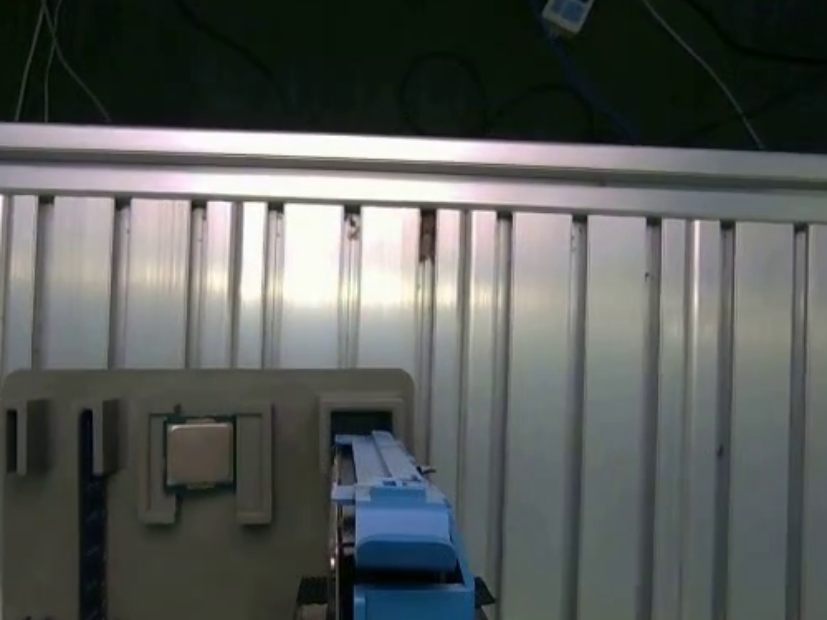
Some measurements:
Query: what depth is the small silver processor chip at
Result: 0.322m.
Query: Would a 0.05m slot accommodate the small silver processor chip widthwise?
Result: Yes.
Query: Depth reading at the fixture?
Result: 0.329m.
